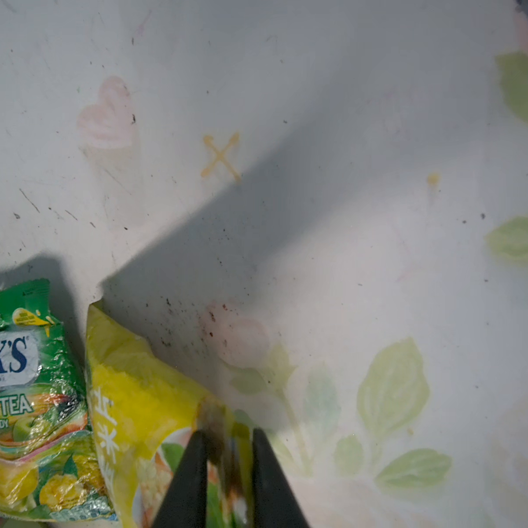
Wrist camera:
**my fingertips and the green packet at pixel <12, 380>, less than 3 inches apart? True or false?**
false

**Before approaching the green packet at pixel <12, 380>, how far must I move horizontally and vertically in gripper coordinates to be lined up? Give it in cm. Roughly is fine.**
13 centimetres to the left, 5 centimetres down

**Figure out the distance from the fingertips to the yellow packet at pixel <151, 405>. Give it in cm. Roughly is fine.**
3 centimetres

